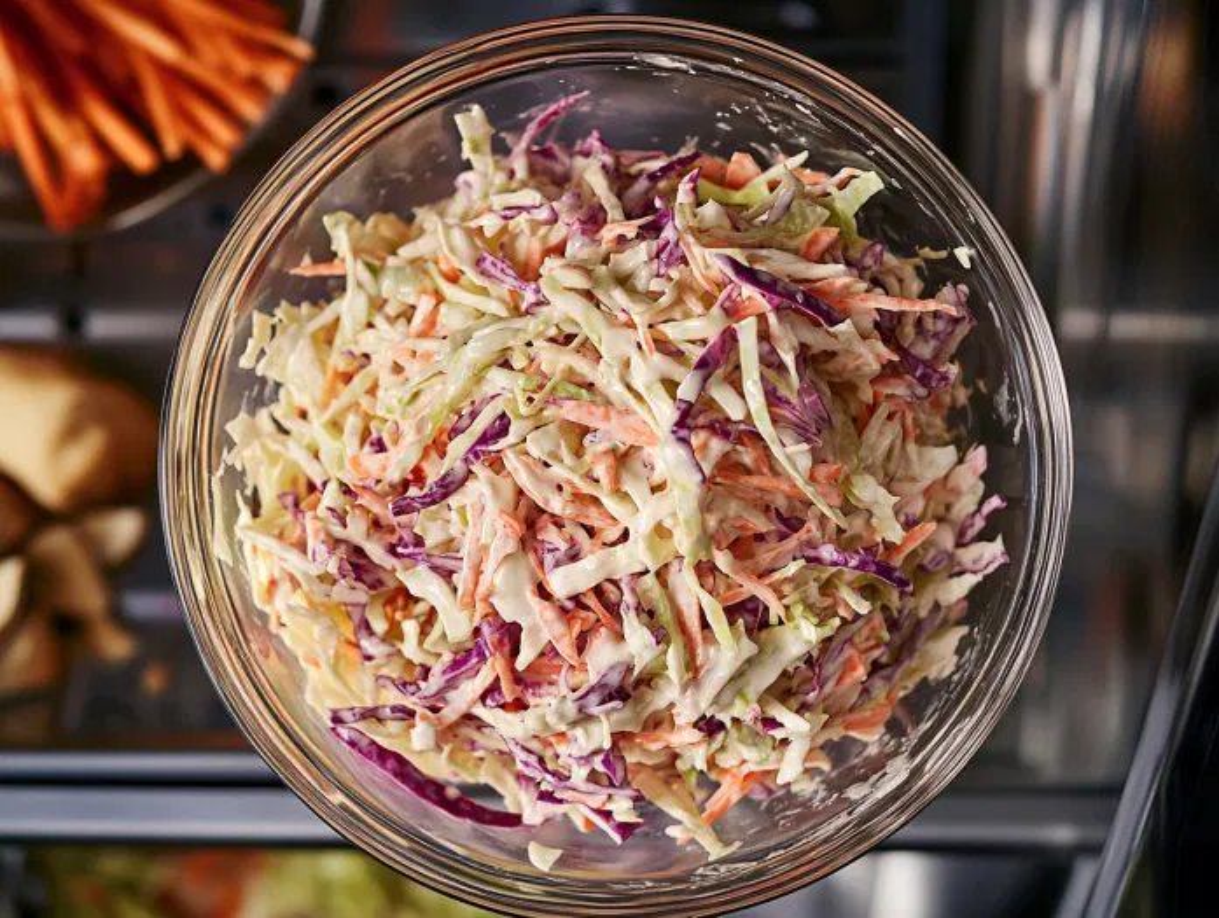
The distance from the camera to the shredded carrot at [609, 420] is 419 millimeters.
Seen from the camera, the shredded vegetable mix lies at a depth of 418 millimeters.
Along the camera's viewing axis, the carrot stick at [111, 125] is 599 millimeters out.
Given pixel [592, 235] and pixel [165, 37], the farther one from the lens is pixel [165, 37].
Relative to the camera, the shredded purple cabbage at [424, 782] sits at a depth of 475 millimeters.
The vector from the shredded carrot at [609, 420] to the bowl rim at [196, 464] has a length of 127 millimeters.
